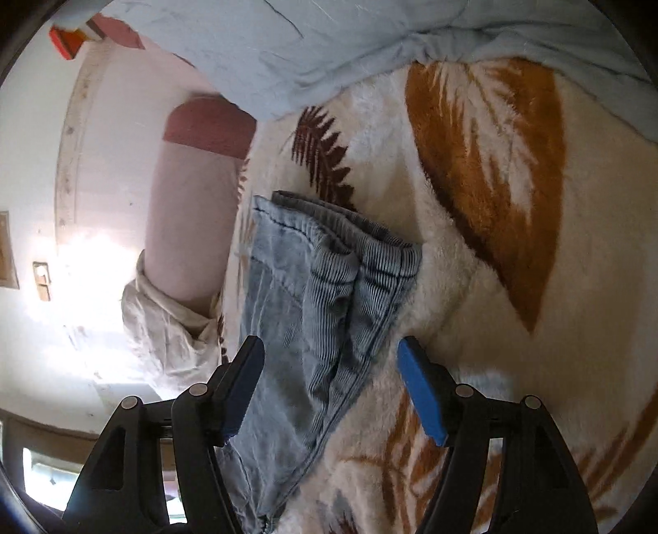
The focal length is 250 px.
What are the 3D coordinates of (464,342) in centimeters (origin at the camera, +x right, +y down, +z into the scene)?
(6.1, 3.0, 9.7)

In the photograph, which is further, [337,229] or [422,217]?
[337,229]

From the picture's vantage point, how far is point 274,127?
0.317 metres

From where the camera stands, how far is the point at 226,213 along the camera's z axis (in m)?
0.462

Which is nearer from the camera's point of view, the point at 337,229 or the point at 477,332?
the point at 477,332

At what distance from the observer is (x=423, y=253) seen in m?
0.123

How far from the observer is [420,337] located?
11.5 centimetres

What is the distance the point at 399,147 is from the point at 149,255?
593 millimetres

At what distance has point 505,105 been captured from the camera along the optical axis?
0.074 metres

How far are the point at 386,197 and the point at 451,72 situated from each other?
9.3 cm

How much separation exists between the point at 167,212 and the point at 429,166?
51.2 cm

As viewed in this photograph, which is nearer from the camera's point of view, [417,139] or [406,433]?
[406,433]

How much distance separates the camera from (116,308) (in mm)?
698

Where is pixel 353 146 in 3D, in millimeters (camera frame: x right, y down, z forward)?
(21, -99, 177)

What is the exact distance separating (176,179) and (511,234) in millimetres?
535

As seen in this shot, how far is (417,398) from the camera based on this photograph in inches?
3.01

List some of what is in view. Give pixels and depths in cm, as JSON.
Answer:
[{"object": "jeans", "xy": [329, 279], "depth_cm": 13.9}, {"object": "blanket", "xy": [472, 267], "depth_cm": 9.9}]

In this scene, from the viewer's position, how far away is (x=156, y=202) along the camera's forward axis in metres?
0.453
